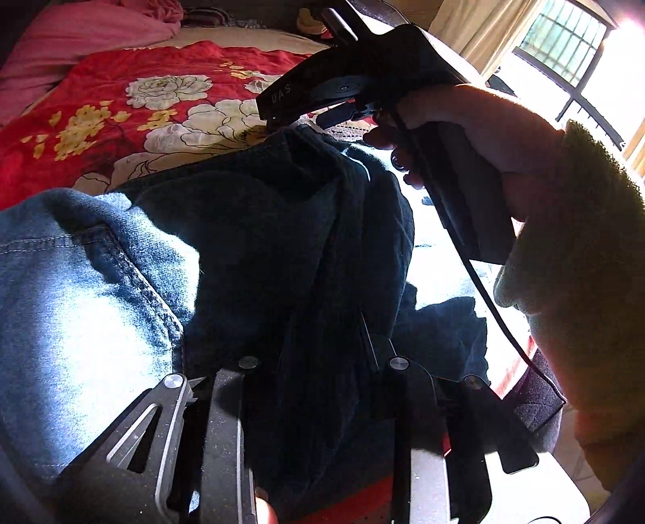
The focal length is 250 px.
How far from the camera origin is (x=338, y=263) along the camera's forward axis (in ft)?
0.393

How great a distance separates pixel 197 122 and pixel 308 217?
0.156m

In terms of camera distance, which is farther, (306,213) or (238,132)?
(238,132)

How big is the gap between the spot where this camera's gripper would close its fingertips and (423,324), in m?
0.061

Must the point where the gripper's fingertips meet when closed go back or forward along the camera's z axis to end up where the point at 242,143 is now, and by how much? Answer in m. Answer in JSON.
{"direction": "forward", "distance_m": 0.048}

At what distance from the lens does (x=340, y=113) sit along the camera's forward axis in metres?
0.214

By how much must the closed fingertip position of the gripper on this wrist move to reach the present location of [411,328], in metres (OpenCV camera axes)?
(0.052, 0.006, 0.001)

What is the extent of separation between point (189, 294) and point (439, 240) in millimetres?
179

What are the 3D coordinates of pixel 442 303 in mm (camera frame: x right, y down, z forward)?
(81, 31, 151)

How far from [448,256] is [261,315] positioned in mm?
150

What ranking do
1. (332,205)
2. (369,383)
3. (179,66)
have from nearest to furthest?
(369,383) < (332,205) < (179,66)

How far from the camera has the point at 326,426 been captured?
8.6cm

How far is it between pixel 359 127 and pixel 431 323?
24.7cm

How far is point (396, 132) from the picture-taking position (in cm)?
12.9

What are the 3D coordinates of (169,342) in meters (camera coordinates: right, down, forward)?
(-0.057, 0.032, 0.077)

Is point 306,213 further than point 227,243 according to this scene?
Yes

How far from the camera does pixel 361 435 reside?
0.300 feet

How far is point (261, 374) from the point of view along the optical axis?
7.6 cm

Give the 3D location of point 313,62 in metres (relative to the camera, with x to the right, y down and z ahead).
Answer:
(-0.004, -0.103, 0.102)

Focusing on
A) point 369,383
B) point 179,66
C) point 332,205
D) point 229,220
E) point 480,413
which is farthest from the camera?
point 179,66

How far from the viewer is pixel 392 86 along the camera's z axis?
91mm

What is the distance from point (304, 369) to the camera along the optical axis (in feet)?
0.321

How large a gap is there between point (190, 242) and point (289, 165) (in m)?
0.073

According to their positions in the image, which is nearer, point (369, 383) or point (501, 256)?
point (369, 383)

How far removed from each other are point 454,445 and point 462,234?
100 millimetres

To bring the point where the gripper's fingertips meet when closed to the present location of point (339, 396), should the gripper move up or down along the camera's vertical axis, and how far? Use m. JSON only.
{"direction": "down", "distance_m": 0.024}

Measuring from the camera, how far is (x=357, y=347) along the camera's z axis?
0.101m
